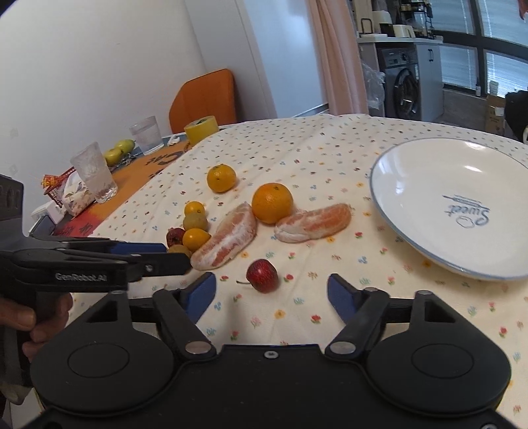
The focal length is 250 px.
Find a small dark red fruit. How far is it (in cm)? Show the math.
Pixel: (261, 273)
Opposite edges: (250, 264), (276, 289)
Apparent size = sqrt((276 - 250)^2 + (289 - 264)^2) = 36 px
Real size: about 2.8 cm
Depth = focal length * real size / apparent size = 250 * 2.8 / 36 = 19.4 cm
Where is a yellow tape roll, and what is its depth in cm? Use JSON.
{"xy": [198, 130], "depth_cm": 53.3}
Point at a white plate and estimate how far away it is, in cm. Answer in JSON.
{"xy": [455, 198], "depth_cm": 20.2}
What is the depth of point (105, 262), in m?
0.129
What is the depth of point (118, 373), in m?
0.040
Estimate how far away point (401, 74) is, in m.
1.345
